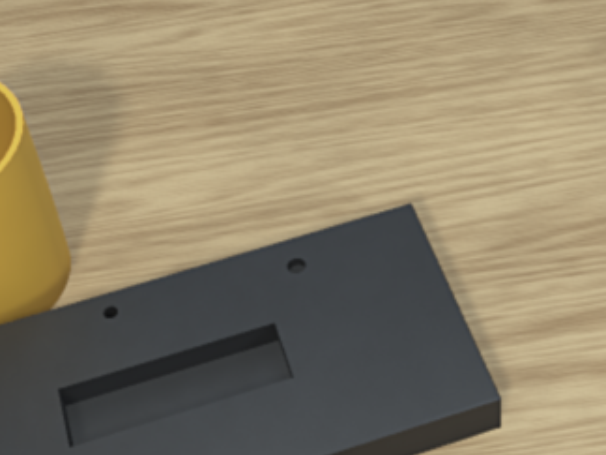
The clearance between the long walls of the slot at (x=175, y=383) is 1.9 cm.
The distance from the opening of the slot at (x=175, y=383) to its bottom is 0.9 cm.
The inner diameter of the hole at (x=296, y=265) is 0.5 cm.
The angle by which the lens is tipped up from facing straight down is 39°.
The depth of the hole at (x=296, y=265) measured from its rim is 0.3 cm.
